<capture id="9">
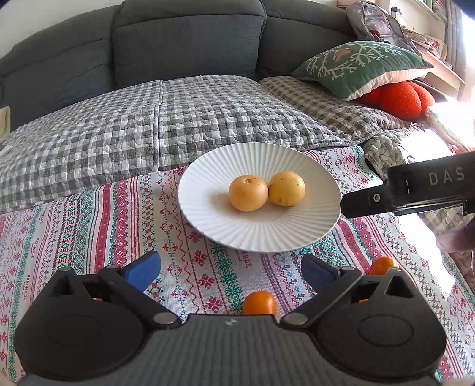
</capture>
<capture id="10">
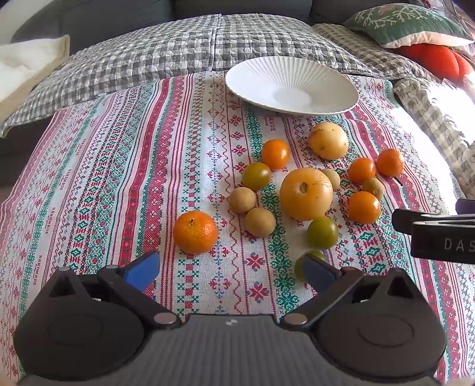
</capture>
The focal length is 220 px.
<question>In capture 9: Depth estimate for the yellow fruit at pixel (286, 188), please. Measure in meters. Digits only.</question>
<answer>0.274</answer>
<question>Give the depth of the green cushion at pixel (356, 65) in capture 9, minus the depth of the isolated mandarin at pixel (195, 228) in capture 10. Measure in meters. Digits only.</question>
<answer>0.244</answer>
